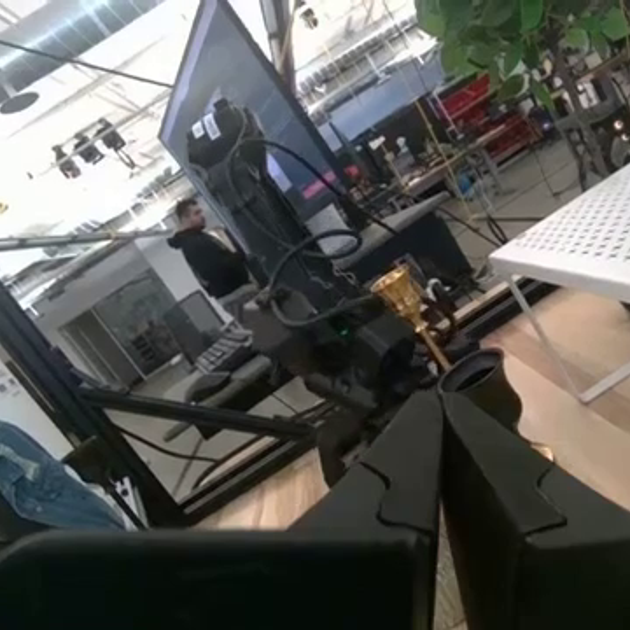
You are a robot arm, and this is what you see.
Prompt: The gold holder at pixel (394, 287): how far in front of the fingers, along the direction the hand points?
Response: 371 mm

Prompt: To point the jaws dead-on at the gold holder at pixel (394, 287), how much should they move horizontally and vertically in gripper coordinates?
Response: left: 5 mm; down: 91 mm

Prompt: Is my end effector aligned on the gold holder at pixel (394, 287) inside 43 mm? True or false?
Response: false

